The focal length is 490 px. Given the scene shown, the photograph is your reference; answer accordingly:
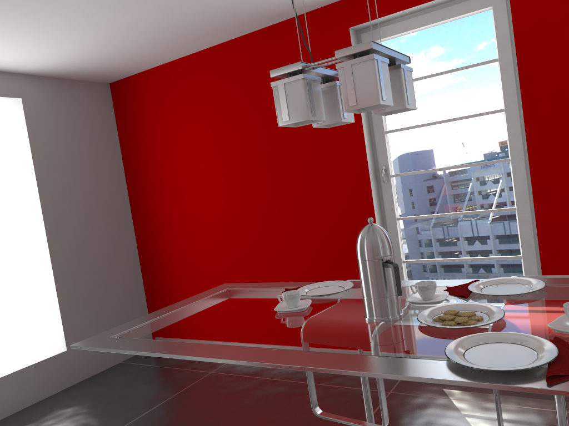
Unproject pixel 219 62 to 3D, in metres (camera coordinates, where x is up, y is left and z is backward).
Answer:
(1.22, 0.53, -4.00)

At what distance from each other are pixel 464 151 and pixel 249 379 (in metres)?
2.23

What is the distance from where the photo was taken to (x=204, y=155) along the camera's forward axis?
421 centimetres

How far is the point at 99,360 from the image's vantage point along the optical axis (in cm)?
435

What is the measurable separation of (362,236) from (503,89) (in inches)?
85.2

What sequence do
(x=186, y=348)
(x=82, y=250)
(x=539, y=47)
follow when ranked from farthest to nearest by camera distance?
1. (x=82, y=250)
2. (x=539, y=47)
3. (x=186, y=348)

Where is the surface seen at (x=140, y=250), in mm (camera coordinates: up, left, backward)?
(-365, 1404, -4797)

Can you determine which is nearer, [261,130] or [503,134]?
[503,134]

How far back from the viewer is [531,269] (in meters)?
3.07

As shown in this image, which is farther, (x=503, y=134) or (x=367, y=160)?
(x=367, y=160)

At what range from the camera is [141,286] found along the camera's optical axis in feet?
15.8

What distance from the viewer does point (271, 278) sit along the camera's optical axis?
4007mm

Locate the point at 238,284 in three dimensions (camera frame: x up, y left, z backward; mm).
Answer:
(-320, 206, -2188)

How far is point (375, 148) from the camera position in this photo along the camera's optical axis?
3530 mm

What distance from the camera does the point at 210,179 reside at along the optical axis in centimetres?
421

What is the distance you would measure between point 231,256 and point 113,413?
148 centimetres

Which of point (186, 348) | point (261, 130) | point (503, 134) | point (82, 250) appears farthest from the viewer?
point (82, 250)

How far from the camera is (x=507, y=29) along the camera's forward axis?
2969mm

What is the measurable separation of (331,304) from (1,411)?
3.23 meters

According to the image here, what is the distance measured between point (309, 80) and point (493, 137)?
2.18 meters

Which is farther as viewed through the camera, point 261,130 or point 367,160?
point 261,130

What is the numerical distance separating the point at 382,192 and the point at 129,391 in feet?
8.05

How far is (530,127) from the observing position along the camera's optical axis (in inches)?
113
